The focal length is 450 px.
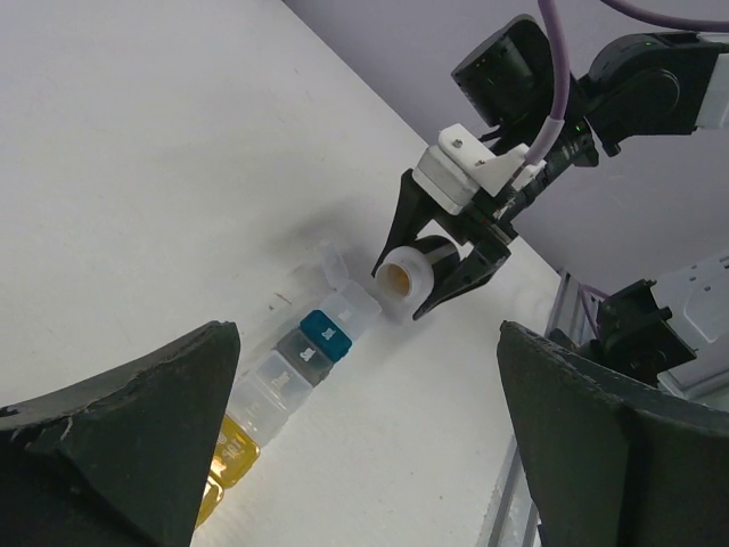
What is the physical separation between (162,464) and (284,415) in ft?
0.598

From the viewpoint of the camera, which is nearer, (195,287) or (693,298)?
(195,287)

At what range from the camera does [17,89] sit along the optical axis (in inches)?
13.13

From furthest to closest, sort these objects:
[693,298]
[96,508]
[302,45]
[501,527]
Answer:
[302,45] > [693,298] > [501,527] > [96,508]

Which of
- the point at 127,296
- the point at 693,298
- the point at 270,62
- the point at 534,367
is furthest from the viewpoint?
the point at 270,62

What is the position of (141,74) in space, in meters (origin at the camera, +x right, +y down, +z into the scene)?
(-0.216, -0.197, 0.428)

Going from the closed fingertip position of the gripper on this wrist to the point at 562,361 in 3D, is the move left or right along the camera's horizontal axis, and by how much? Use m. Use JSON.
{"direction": "right", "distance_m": 0.046}

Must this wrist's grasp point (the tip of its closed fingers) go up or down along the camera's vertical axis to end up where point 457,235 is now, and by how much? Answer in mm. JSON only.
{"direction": "up", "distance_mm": 52}

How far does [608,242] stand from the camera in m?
0.727

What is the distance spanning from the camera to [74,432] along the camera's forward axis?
0.068 meters

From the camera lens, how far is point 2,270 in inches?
9.83

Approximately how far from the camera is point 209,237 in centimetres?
35.2

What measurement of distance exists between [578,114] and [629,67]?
0.135 ft

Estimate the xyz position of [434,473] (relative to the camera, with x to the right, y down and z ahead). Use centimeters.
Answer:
(5.3, 14.8, 33.7)

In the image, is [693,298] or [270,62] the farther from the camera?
[270,62]

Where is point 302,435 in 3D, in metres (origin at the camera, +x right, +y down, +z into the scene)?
(-0.041, 0.104, 0.294)

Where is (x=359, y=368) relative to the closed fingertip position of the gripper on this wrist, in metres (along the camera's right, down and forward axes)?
(-0.005, 0.055, 0.209)

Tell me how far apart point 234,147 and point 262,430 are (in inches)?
11.56

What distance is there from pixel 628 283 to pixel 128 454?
0.814m

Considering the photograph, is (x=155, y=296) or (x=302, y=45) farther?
(x=302, y=45)

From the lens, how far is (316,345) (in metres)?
0.317

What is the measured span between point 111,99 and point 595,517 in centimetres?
44.7

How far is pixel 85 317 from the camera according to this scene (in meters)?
0.260

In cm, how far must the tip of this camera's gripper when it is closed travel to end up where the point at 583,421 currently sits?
7.6

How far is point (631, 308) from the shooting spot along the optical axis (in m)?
0.451

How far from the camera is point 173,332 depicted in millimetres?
287

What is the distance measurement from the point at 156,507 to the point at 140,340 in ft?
0.652
